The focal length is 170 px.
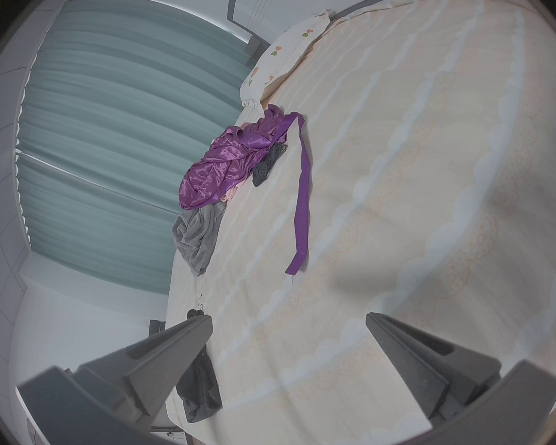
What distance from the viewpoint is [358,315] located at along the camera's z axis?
3.92 inches

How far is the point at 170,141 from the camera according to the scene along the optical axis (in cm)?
125.9

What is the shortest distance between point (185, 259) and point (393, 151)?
0.53 m

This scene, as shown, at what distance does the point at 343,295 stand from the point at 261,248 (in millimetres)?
140

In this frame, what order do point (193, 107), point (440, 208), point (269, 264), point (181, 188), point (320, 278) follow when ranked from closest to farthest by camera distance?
point (440, 208), point (320, 278), point (269, 264), point (181, 188), point (193, 107)

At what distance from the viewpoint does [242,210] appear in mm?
341

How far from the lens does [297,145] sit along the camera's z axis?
248 millimetres

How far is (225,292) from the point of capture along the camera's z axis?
284mm

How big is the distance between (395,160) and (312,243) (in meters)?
0.10

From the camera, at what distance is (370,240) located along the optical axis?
0.11 m

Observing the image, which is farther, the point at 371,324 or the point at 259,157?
the point at 259,157

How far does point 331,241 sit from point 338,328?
0.234 ft

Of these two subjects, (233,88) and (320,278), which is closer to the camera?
(320,278)

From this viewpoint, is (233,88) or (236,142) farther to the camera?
(233,88)

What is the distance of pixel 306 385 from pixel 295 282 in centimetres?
9.6

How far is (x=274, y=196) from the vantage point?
254mm

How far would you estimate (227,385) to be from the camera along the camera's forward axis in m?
0.19

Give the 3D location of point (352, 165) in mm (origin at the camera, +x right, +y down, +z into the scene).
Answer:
(71, -55, 150)

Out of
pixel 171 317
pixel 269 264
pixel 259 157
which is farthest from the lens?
pixel 171 317

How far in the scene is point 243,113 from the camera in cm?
93.3

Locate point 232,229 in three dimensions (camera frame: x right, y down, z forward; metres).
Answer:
(-0.096, 0.014, 0.352)

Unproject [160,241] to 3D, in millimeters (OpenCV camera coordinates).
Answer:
(-1416, 205, 1797)

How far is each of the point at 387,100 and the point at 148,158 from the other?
1772 mm
